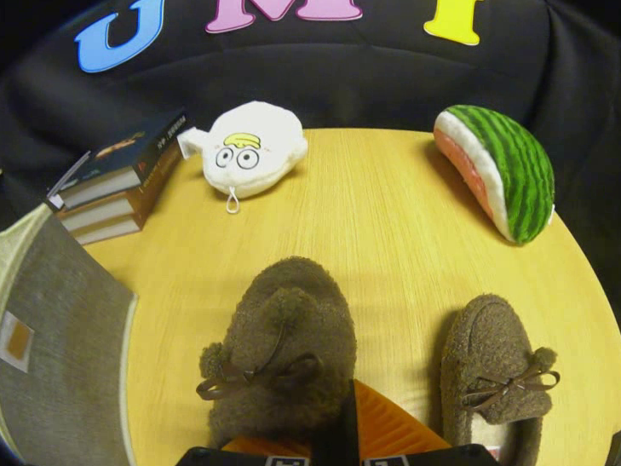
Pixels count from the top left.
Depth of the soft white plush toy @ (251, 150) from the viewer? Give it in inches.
about 14 in

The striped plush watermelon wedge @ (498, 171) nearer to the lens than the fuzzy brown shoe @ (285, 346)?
no

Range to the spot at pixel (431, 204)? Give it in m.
about 0.37 m

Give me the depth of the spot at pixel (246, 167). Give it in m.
about 0.36 m

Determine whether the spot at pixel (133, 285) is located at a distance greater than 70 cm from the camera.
no

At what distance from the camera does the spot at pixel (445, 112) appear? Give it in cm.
about 36 cm

